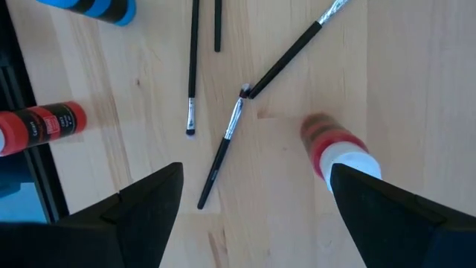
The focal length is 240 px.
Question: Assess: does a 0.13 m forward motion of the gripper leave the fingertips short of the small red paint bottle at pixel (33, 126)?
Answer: No.

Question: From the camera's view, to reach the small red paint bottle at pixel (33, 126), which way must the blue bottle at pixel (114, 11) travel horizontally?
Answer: Left.

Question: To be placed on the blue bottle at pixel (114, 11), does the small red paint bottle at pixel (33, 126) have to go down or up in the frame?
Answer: Up.

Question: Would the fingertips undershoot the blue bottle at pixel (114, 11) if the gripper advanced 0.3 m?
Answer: No.

